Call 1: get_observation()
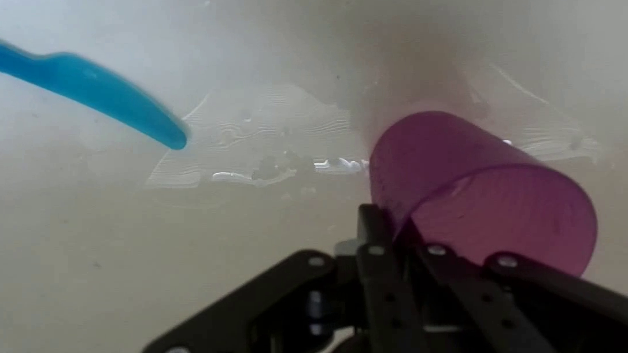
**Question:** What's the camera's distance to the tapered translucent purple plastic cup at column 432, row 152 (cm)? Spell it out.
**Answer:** sixteen centimetres

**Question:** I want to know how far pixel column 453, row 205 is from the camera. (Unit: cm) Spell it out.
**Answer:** twenty-two centimetres

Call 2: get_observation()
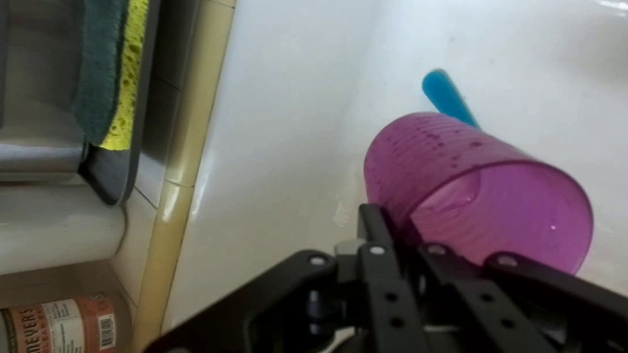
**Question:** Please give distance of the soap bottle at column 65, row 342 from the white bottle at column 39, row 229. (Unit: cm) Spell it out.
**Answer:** ten centimetres

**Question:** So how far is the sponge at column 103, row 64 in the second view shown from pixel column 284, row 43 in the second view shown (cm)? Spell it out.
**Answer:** fourteen centimetres

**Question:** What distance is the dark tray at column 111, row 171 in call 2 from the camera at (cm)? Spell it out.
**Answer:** thirty-two centimetres

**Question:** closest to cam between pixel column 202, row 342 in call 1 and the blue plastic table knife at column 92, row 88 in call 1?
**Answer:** pixel column 202, row 342 in call 1

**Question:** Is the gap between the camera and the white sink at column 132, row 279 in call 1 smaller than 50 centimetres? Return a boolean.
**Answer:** true

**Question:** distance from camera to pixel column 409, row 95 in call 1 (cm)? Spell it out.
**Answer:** twenty-two centimetres

